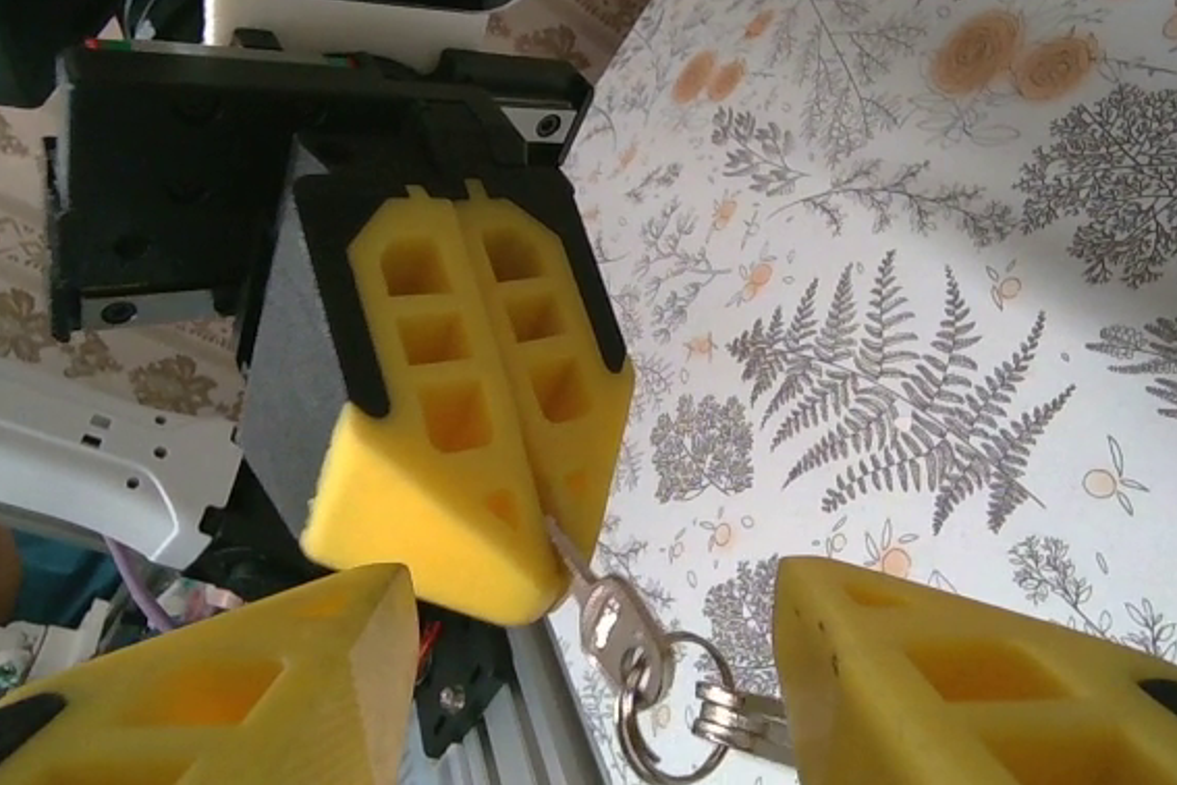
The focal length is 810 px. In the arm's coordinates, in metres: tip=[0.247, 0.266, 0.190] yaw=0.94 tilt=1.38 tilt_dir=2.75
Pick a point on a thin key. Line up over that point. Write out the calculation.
Thin key: pixel (623, 636)
Going straight down, the gripper lands at: (666, 624)
Gap right in the image ≈ -0.007 m
Gap up in the image ≈ 0.001 m
Image right, in the arm's axes = (cos(yaw), sin(yaw)) = (cos(0.94), sin(0.94)) = (0.590, 0.808)
Image up, in the arm's axes = (-sin(yaw), cos(yaw)) = (-0.808, 0.590)
Move = gap right × image right + gap up × image up = -0.007 × (0.590, 0.808) + 0.001 × (-0.808, 0.590) = (-0.005, -0.005) m
New position = tip + move = (0.247, 0.266) + (-0.005, -0.005) = (0.242, 0.261) m
Length of the move = √((-0.005)² + (-0.005)²) = 0.007 m
Lined up already (within 0.02 m)? 0.007 < 0.02, so yes
